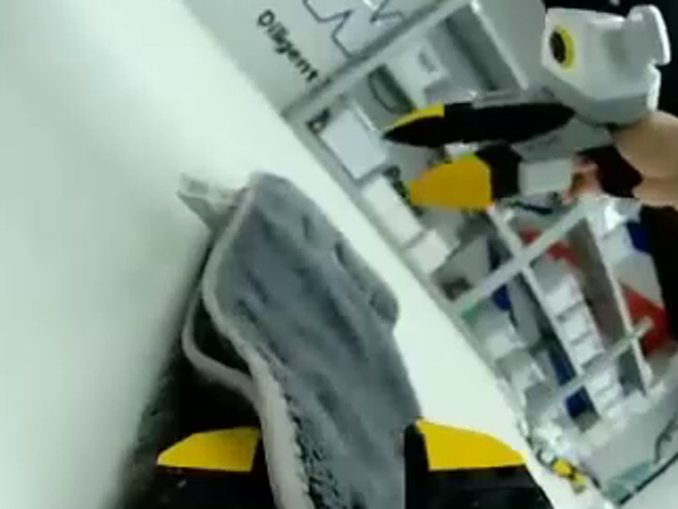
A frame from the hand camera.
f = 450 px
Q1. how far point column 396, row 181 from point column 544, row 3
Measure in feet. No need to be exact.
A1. ~6 feet

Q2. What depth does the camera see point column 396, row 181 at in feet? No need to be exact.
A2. ~10 feet

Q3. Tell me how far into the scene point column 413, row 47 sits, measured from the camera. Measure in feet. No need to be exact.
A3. ~7 feet

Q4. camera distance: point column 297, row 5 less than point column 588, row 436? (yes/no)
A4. Yes

